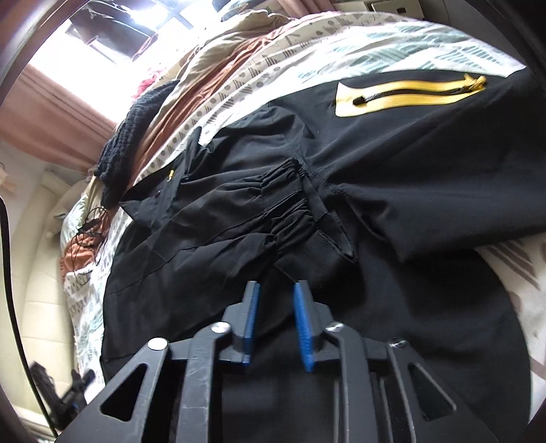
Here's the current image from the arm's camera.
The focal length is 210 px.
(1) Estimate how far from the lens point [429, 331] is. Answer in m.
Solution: 0.069 m
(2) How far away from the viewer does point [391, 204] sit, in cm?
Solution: 9.2 cm
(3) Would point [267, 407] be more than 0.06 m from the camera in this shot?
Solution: yep
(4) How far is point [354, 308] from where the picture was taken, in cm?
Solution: 10.2 cm
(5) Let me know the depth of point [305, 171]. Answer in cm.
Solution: 14.9 cm
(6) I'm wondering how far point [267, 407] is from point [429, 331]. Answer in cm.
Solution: 9.9 cm
